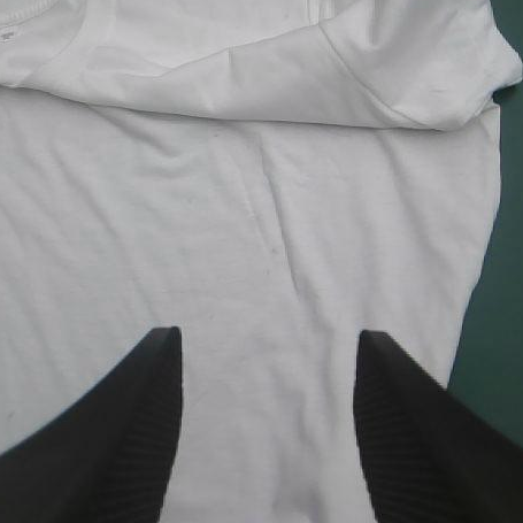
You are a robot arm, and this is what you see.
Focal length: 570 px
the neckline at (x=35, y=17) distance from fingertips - 43.5 cm
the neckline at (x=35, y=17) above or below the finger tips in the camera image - above
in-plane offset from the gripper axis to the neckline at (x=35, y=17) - left: 18.6 cm / up: 6.3 cm
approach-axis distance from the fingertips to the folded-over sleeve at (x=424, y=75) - 28.2 cm
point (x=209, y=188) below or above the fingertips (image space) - above
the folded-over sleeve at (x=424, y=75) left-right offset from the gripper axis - right: 10.5 cm
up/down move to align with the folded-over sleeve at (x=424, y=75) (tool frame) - up: 3.0 cm
